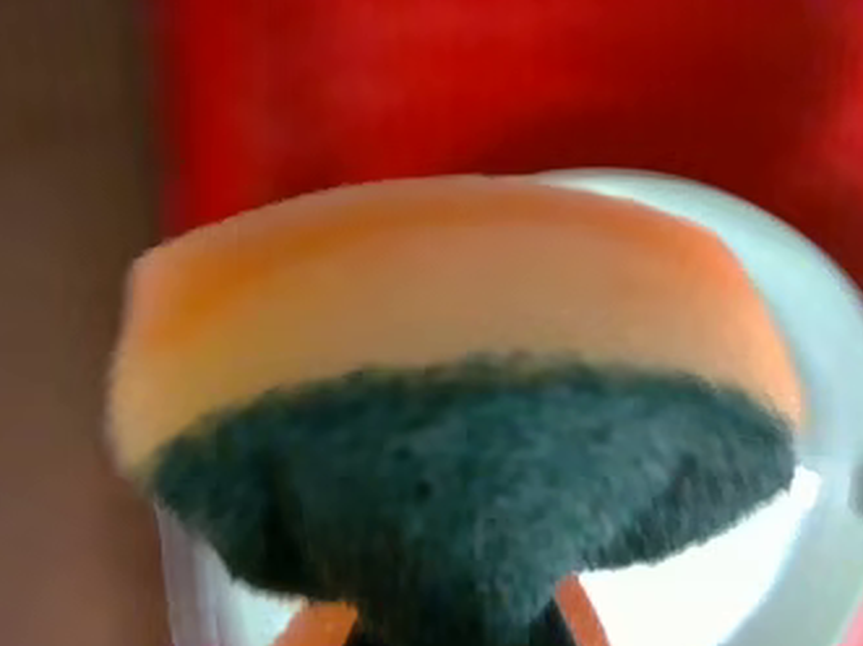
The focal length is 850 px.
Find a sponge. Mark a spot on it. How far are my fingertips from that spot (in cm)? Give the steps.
Where the fingertips would meet: pixel (459, 579), depth: about 9.5 cm
Sponge: pixel (457, 405), depth: about 6.5 cm
Forward = object depth - fingertip depth = 6.5 - 9.5 = -3.0 cm
Right of the fingertips: about 0.0 cm
Down from the fingertips: about -2.4 cm
Total distance = sqrt(forward^2 + right^2 + down^2) = sqrt((-3.0)^2 + 0.0^2 + (-2.4)^2) = 3.8 cm
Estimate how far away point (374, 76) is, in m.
0.203
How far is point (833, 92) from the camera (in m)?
0.228
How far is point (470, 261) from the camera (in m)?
0.070
